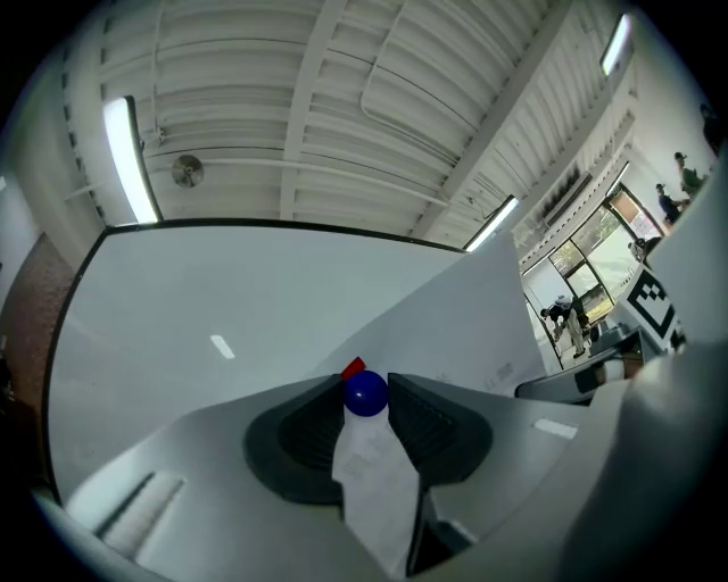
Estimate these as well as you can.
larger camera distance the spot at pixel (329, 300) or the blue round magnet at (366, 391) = spot at pixel (329, 300)
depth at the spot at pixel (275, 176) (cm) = 106.3
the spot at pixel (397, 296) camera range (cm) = 26.2
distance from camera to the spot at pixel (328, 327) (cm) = 19.1
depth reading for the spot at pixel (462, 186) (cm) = 135.8
